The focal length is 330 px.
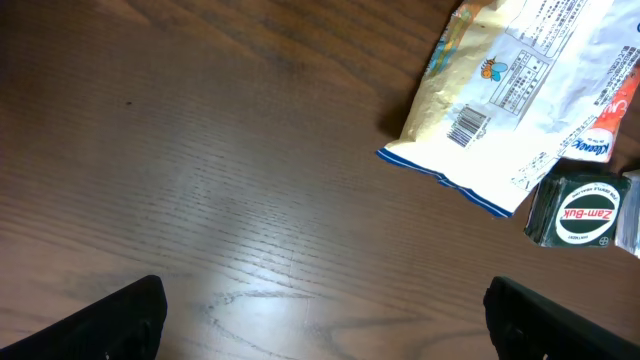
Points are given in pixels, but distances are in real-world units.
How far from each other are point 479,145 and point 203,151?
0.195m

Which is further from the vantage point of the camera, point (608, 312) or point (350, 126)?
point (608, 312)

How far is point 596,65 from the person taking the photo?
19.7 centimetres

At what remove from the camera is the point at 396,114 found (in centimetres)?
24.8

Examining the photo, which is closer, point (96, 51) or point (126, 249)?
point (96, 51)

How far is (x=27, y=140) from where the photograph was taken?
0.748 ft

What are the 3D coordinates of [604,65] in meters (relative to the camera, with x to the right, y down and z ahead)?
(0.171, -0.070, 0.196)

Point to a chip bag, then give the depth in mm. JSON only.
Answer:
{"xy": [520, 90], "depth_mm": 207}

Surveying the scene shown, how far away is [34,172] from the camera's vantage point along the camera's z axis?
235 millimetres

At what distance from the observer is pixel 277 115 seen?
240mm

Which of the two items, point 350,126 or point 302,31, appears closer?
point 302,31

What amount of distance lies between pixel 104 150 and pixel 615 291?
483mm

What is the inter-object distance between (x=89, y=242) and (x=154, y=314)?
0.216 meters

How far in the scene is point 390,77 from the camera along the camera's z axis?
23.9 cm

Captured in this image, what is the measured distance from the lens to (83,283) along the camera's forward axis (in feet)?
0.871

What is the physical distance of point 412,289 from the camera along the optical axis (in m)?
0.300

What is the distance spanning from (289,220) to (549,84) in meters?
0.205

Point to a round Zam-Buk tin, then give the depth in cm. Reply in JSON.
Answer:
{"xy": [587, 209], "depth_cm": 26.1}

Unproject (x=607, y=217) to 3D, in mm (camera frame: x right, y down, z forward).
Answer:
(235, 30, 266)
